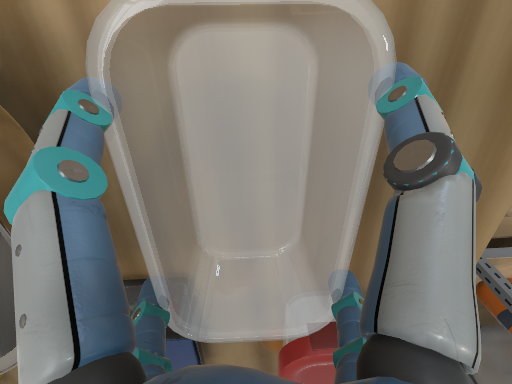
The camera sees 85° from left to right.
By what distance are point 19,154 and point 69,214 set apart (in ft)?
0.32

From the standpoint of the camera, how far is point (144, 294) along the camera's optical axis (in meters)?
0.14

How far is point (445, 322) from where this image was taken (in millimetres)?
41

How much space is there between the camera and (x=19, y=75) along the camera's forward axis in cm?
15.5

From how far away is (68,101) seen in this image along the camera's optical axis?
7.4cm

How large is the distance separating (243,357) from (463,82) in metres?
0.34

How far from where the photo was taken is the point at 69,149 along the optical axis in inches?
2.47

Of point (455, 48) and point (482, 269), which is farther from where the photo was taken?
point (482, 269)

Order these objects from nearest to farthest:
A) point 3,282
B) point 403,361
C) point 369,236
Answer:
point 403,361 → point 3,282 → point 369,236

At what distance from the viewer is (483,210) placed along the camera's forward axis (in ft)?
0.74

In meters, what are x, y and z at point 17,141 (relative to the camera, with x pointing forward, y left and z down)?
(0.123, 0.104, -0.022)

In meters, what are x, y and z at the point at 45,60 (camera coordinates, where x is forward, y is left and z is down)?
(0.152, 0.114, -0.071)

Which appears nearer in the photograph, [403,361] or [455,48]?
[403,361]

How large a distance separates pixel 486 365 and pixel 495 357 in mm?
58

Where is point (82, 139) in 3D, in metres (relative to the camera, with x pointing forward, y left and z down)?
(0.068, 0.042, -0.013)

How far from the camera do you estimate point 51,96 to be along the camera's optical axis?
6.38 inches

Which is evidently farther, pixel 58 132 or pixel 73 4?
pixel 73 4

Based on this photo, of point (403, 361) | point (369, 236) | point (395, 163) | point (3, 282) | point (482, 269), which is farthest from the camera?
point (482, 269)

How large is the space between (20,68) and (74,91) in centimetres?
11.5

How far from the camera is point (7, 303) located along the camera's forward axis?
17.4cm

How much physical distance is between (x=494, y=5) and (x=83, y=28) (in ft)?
0.71

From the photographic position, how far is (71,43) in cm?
14.8

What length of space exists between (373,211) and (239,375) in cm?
21.0
